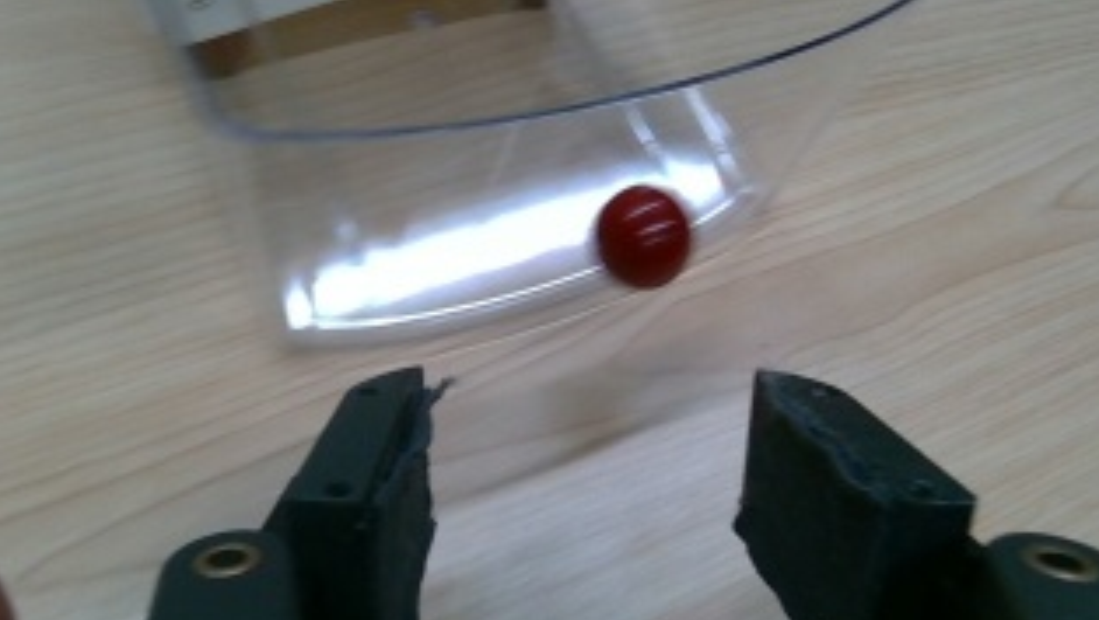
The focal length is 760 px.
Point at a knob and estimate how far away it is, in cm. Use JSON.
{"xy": [645, 236], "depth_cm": 12.7}
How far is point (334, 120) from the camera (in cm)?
18.9
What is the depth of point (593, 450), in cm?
14.1
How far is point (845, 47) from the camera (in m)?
0.222
